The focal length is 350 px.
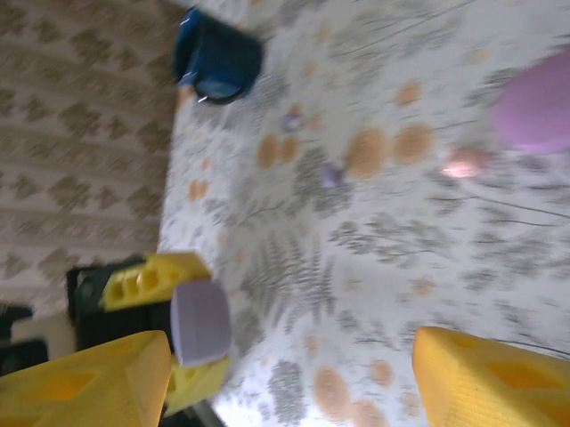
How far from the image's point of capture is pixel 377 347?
0.247m

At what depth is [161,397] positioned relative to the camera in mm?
89

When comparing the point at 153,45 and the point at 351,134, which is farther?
the point at 153,45

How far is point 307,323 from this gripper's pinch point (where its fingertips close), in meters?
0.225

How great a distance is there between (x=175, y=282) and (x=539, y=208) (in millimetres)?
194

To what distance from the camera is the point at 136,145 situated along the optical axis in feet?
2.367

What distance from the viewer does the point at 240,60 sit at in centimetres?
40.5

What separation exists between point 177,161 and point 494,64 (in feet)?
1.800

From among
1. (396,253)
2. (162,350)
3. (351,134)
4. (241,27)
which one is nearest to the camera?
(162,350)

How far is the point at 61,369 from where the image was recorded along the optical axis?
0.232 ft

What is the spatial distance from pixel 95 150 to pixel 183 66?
0.347 metres

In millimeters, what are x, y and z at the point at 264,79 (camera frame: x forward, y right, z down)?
(418, -27, -161)

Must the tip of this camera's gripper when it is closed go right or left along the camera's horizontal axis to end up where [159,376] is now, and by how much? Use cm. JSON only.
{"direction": "left", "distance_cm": 3.3}

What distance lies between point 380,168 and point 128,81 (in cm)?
63.5

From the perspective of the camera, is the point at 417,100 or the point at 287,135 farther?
the point at 287,135

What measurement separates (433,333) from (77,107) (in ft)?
2.474

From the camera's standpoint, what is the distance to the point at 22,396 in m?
0.062

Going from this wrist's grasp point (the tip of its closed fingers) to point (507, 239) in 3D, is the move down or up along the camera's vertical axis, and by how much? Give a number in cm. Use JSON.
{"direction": "up", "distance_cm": 2.1}

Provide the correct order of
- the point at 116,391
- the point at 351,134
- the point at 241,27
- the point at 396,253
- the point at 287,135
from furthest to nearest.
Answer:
1. the point at 241,27
2. the point at 287,135
3. the point at 351,134
4. the point at 396,253
5. the point at 116,391

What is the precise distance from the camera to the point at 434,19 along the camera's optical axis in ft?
0.784

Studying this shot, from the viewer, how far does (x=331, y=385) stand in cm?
27.8

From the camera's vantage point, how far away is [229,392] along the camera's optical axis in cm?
40.5

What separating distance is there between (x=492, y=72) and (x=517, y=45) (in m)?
0.017

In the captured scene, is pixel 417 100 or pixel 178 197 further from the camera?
pixel 178 197

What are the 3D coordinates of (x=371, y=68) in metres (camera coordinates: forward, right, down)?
(0.281, 0.068, -0.117)

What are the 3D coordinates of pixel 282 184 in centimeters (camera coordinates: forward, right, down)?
(36.4, -0.5, -3.0)

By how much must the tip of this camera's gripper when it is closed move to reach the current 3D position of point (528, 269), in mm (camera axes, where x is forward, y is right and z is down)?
(84, 123, -6)
